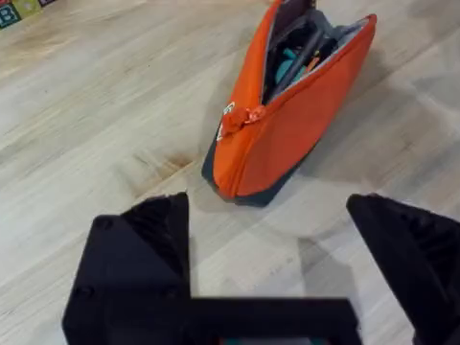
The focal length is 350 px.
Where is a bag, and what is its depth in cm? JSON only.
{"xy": [288, 105], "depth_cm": 30.0}
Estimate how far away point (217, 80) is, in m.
0.41
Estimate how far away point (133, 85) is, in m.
0.41
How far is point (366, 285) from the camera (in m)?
0.32
